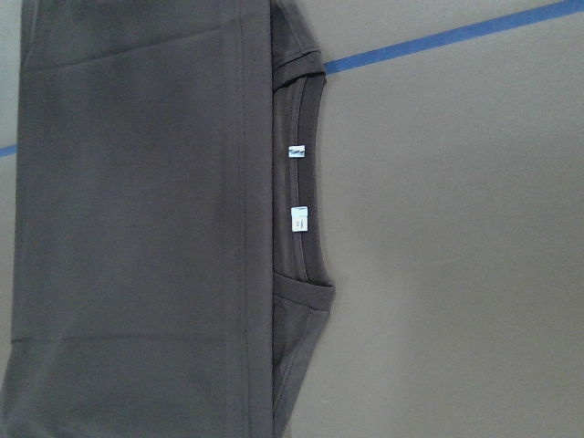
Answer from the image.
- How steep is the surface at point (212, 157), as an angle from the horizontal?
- about 2°
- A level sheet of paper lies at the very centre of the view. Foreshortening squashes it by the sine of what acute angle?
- about 69°
